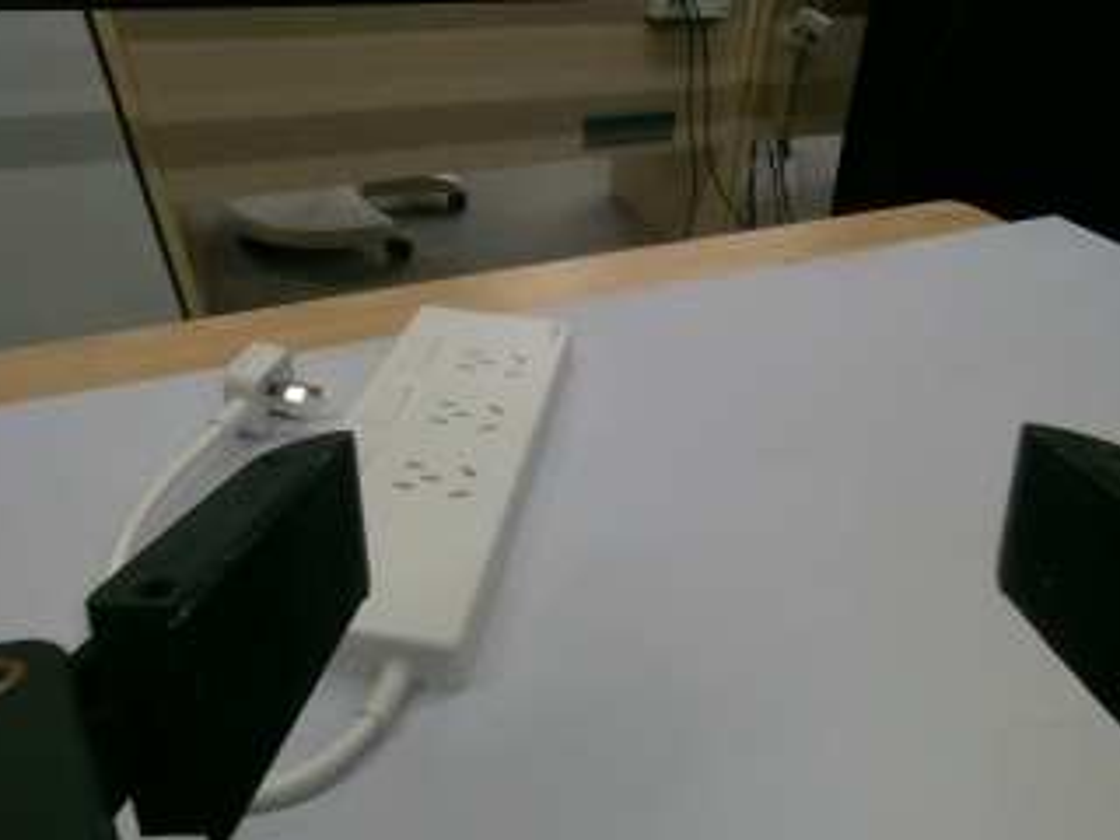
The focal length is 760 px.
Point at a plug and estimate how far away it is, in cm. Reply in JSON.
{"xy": [260, 383], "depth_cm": 34.7}
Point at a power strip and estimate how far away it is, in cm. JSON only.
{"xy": [449, 414], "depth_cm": 34.6}
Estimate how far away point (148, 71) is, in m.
1.177
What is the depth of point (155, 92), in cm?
119.6
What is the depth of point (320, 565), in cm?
8.5
